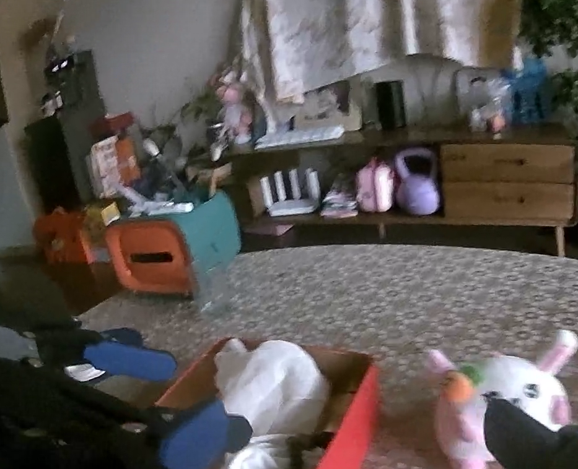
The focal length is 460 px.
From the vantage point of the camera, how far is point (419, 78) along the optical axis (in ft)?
6.087

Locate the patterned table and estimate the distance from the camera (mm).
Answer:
(492, 296), 560 mm

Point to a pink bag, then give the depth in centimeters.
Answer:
[374,185], 177.6 centimeters

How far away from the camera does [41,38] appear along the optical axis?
8.410 feet

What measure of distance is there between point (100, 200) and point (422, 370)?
2.387 metres

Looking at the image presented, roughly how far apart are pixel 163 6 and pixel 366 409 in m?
2.422

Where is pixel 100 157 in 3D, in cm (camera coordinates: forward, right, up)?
(240.7, -105.5, 44.9)

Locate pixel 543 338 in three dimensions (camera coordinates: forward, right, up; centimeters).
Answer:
(45.3, 28.6, -11.2)

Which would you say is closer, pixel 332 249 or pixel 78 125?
pixel 332 249

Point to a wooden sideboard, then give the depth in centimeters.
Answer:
(504, 185), 153.4 centimeters

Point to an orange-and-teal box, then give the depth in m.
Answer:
[170,253], 0.693 m

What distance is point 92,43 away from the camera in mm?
2498

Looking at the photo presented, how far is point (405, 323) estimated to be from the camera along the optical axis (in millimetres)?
545

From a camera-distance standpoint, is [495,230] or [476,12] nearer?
[476,12]

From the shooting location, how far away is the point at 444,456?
0.340 m

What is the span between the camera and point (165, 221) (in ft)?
2.187

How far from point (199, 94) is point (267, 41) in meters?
0.524

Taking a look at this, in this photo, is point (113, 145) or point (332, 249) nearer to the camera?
point (332, 249)

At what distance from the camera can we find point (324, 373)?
17.15 inches

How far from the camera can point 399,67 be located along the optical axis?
1847 mm

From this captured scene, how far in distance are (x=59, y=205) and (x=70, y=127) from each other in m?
0.527

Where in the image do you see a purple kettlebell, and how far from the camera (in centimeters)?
(417, 182), 169.1 centimeters
